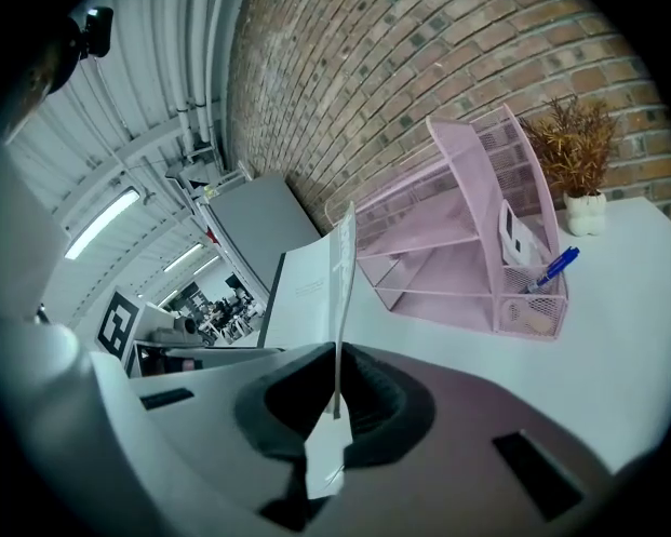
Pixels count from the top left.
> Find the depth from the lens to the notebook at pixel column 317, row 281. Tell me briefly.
It's roughly 0.166m from the lens.
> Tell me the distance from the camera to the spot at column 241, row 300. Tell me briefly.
4.749m or so.
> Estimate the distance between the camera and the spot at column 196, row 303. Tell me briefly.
I'd say 4.204m.
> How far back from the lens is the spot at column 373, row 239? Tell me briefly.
0.330m.
